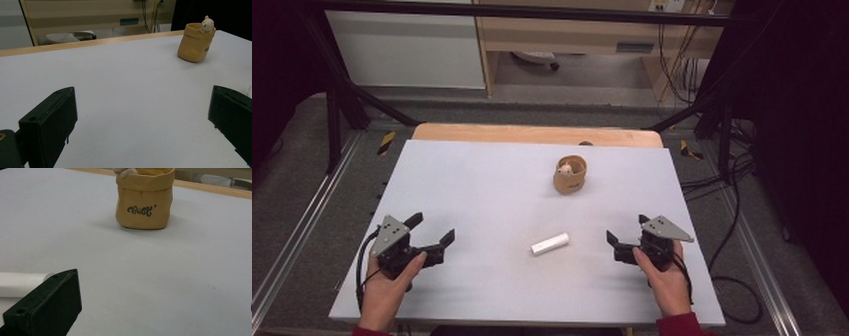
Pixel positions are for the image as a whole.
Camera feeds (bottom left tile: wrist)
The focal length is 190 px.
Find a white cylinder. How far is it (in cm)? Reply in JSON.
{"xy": [5, 285], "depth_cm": 18.0}
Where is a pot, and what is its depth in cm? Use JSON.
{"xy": [144, 196], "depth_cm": 23.5}
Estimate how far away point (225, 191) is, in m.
0.41
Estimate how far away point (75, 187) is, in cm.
40.8
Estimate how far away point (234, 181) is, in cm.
172.1
